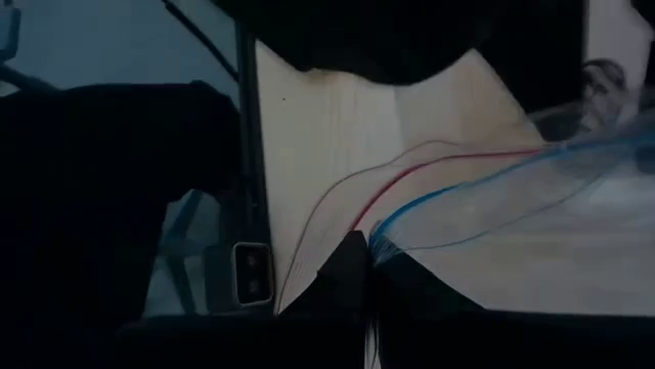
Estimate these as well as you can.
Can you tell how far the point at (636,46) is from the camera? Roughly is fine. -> 215 mm
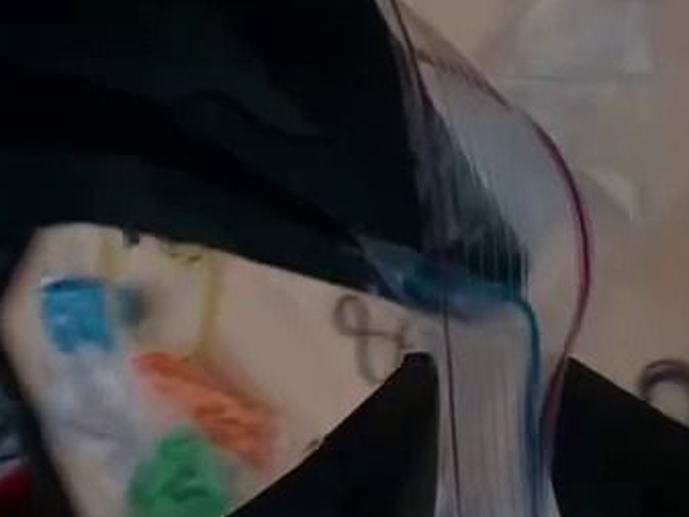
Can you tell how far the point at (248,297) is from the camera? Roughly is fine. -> 474 mm
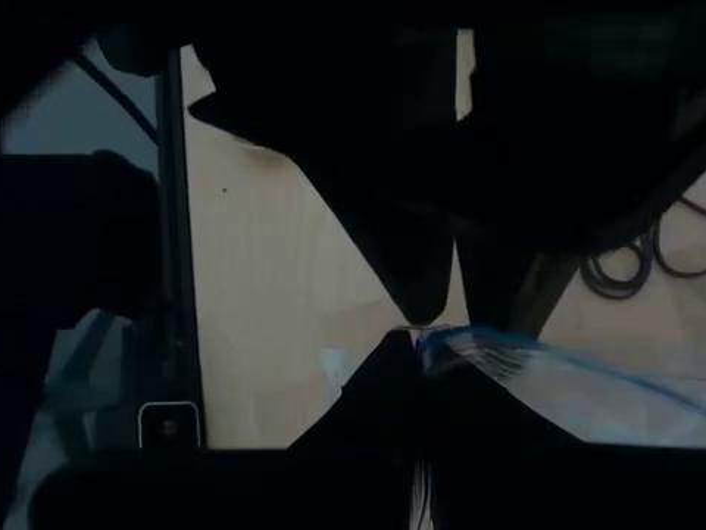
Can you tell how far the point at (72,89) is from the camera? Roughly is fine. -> 360 mm
